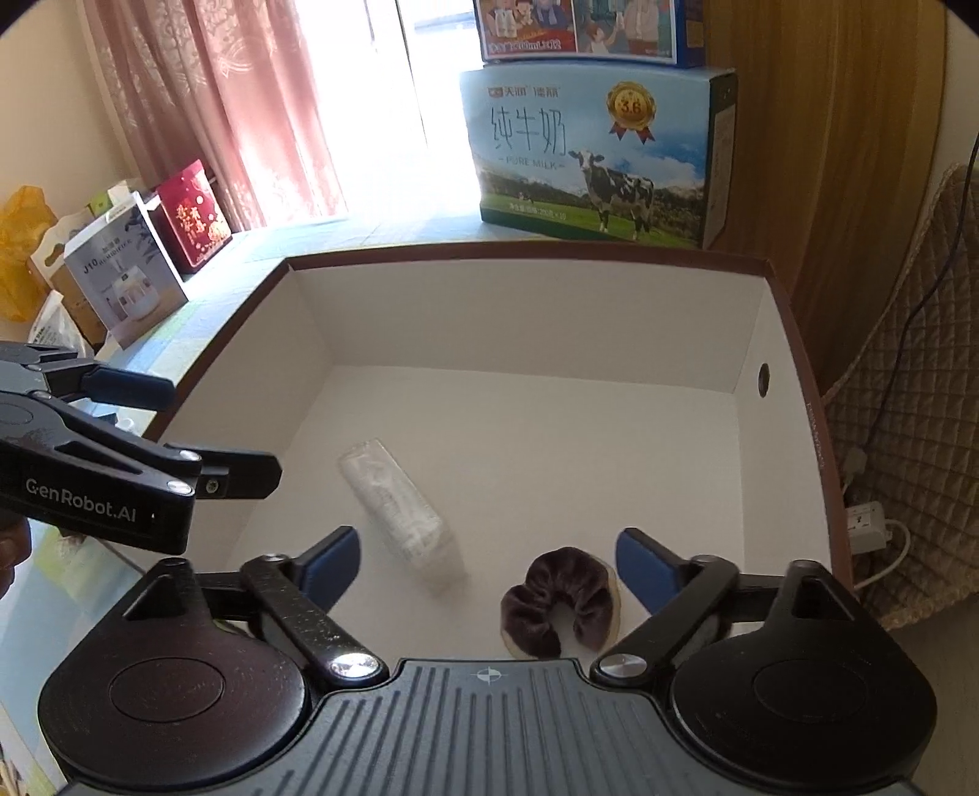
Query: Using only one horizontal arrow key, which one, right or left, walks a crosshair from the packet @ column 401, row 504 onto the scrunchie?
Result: right
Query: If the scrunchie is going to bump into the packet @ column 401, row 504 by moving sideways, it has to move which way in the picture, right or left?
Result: left
